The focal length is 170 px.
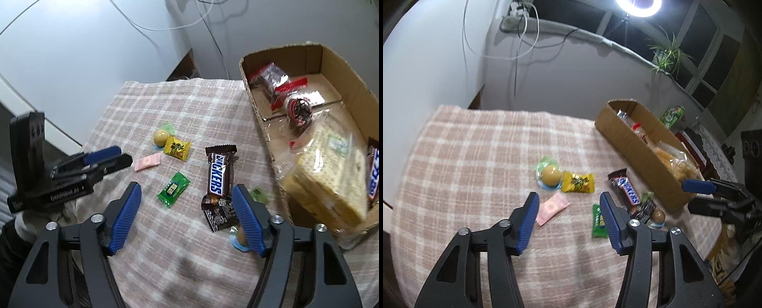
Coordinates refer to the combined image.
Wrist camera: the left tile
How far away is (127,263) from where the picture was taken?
18.4cm

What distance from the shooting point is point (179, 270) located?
162mm

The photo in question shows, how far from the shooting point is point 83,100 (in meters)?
0.346

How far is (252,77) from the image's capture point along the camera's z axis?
0.735 ft

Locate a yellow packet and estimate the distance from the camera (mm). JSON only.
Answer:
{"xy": [177, 148], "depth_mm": 237}

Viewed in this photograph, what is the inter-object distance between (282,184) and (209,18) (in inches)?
25.34

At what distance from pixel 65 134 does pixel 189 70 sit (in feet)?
2.084

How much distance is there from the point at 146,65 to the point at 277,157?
48.8cm

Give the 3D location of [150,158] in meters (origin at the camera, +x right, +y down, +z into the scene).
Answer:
(-0.061, 0.007, 0.257)

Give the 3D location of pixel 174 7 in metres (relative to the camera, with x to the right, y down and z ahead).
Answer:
(-0.054, -0.578, 0.467)

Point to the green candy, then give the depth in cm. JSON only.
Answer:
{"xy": [173, 190], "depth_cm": 21.3}

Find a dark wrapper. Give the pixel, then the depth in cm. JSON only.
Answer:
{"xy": [218, 211], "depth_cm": 17.4}

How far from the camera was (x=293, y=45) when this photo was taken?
0.582 feet

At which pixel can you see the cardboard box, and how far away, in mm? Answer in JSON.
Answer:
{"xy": [306, 53], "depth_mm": 181}

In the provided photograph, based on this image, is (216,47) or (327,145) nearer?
(327,145)

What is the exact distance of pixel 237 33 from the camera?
1.604 ft

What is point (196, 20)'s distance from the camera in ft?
1.649

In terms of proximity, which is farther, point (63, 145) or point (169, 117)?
point (63, 145)

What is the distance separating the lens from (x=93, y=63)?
0.333m

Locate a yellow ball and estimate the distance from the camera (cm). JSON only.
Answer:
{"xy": [161, 136], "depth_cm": 25.5}

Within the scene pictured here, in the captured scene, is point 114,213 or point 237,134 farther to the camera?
point 237,134

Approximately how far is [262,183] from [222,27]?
23.66 inches

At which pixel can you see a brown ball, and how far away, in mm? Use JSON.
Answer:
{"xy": [240, 235], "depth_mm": 152}
